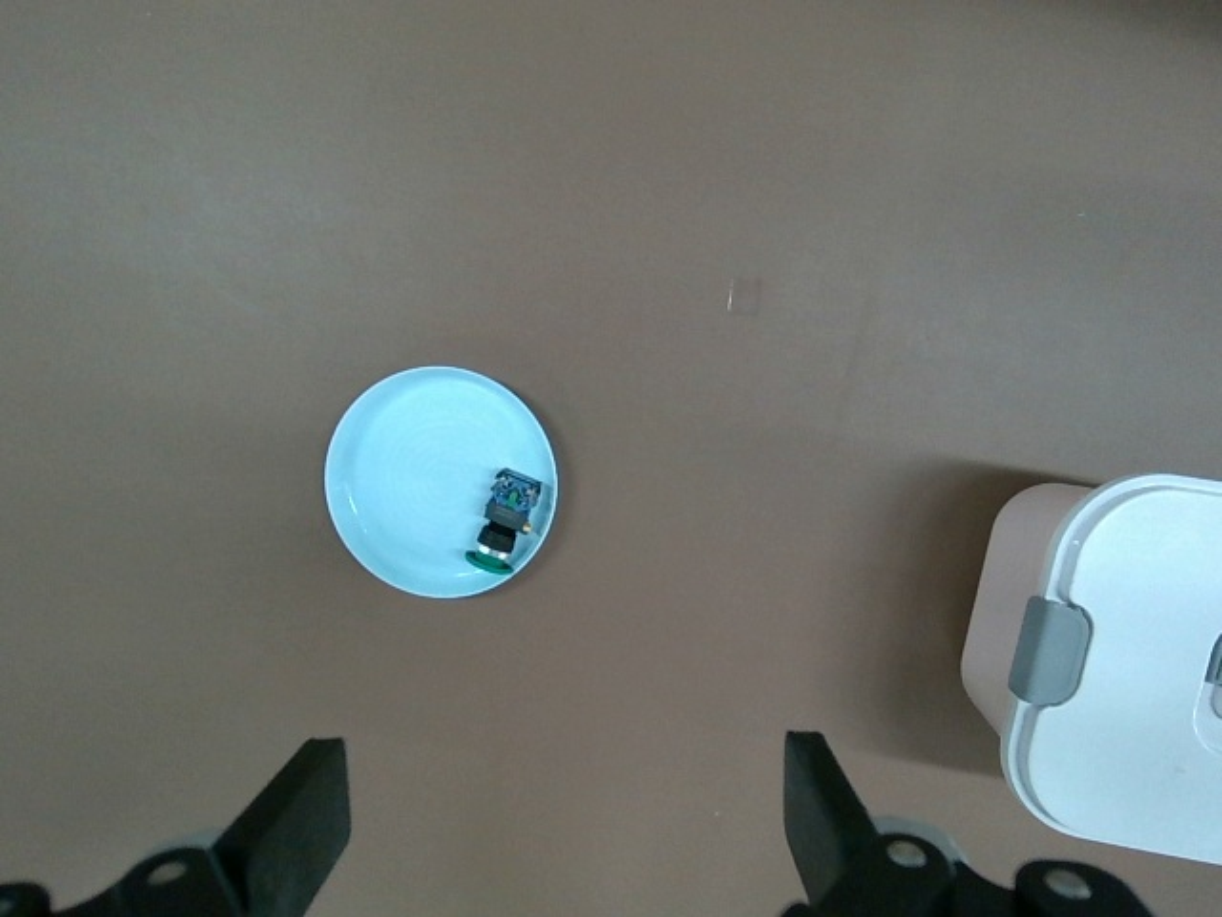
I'm curious how wide the light blue plate located at x=422, y=444 is. (in inches)

7.3 in.

